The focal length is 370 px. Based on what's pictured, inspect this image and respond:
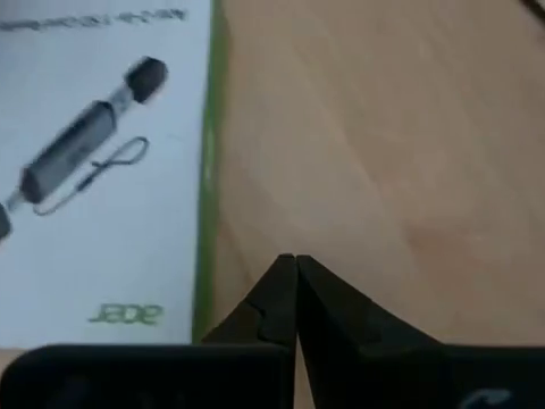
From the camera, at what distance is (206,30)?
0.395 ft

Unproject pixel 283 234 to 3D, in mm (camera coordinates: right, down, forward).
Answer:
(3, 9, 111)

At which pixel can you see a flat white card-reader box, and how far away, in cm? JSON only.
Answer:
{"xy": [86, 170], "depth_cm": 11.1}

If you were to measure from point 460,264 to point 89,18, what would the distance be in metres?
0.14

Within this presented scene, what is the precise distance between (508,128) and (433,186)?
2.9 centimetres

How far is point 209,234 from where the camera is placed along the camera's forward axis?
4.43 inches

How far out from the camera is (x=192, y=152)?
0.363 ft

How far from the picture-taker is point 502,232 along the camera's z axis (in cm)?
10.7

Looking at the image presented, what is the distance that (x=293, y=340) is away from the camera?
6.2cm

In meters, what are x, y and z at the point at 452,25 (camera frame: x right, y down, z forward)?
(0.059, -0.058, 0.122)

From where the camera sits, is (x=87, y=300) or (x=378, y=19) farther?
(x=378, y=19)

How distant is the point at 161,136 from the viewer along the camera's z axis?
11.2cm

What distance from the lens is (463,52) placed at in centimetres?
12.0

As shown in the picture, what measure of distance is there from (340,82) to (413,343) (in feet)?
0.29

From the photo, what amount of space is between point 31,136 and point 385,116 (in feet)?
0.37

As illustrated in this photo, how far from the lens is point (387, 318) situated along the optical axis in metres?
0.07
